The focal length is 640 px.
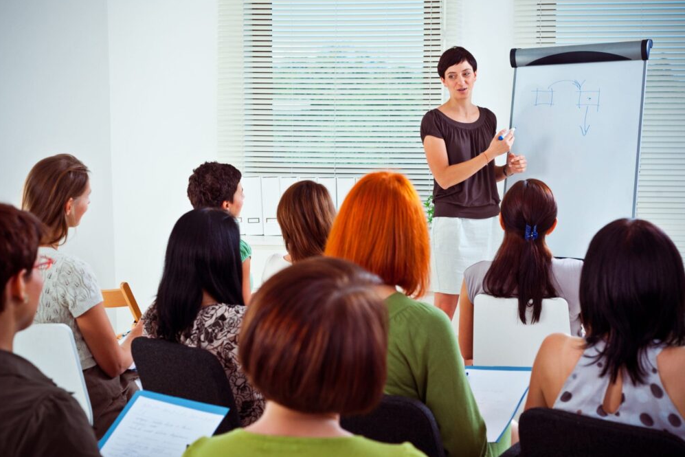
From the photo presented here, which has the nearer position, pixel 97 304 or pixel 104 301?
pixel 97 304

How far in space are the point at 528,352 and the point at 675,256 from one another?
35.6 inches

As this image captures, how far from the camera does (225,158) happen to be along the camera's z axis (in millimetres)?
4676

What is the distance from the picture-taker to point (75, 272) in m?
2.03

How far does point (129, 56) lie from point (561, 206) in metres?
3.19

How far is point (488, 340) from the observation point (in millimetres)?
2160

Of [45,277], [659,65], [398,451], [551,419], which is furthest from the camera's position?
[659,65]

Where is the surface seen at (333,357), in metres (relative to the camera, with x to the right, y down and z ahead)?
(-0.01, 0.15, 0.75)

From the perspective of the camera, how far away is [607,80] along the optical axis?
365 centimetres

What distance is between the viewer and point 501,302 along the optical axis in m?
2.16

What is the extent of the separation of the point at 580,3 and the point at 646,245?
355 cm

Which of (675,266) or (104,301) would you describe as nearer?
(675,266)

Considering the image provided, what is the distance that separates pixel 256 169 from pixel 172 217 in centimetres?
71

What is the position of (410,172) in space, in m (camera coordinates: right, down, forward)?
(0.49, -0.41, 4.61)

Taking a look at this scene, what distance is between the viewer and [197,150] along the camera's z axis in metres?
4.68

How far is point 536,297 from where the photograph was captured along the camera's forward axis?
218 centimetres

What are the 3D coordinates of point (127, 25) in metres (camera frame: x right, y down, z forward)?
(-1.57, -1.48, 4.65)

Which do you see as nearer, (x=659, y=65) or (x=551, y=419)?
(x=551, y=419)

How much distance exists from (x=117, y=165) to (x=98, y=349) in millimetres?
2903

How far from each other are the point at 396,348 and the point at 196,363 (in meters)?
0.47

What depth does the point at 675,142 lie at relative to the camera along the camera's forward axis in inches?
171

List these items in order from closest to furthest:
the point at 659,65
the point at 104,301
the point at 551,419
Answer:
1. the point at 551,419
2. the point at 104,301
3. the point at 659,65

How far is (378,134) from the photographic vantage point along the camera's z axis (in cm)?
459
